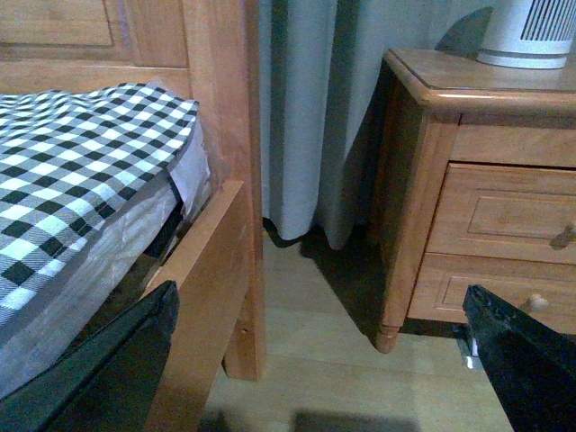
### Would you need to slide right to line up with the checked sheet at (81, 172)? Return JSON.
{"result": false}

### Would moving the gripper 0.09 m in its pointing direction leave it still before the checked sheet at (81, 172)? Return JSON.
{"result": true}

